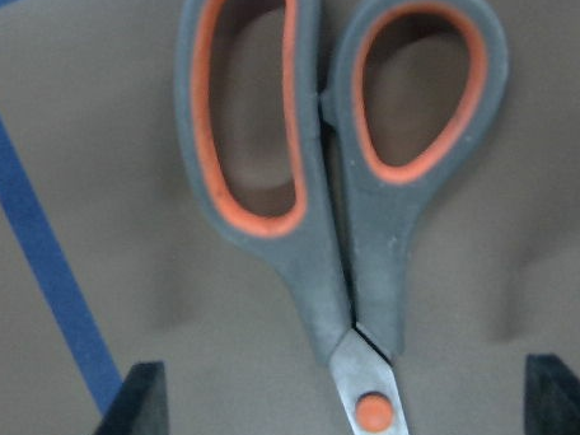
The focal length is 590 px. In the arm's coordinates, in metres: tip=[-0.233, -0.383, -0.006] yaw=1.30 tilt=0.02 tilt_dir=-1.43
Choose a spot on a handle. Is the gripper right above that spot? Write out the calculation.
Handle: pixel (296, 241)
Where the gripper would land: (341, 373)
Offset right in the picture ~ -0.011 m
Offset up in the picture ~ 0.040 m
Picture right, in the arm's axes = (cos(yaw), sin(yaw)) = (cos(1.30), sin(1.30)) = (0.267, 0.964)
Picture up, in the arm's axes = (-sin(yaw), cos(yaw)) = (-0.964, 0.267)
Move = offset right * picture right + offset up * picture up = -0.011 * (0.267, 0.964) + 0.040 * (-0.964, 0.267) = (-0.041, 0.000) m
Target = tip + move = (-0.233, -0.383) + (-0.041, 0.000) = (-0.274, -0.383) m
Distance to move = sqrt((-0.041)**2 + 0.000**2) = 0.041 m
Lined up (within 0.02 m)? 0.041 >= 0.02, so no
